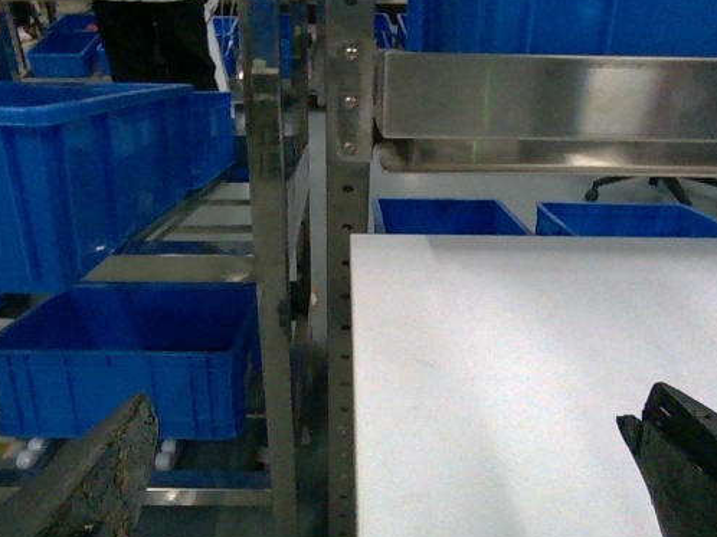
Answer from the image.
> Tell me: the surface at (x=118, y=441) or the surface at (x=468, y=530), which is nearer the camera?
The surface at (x=118, y=441)
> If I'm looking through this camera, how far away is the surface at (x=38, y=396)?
Around 93.9 cm
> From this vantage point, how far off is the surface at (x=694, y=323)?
Around 47.6 cm
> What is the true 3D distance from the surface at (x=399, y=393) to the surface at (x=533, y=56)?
Around 29.5 cm
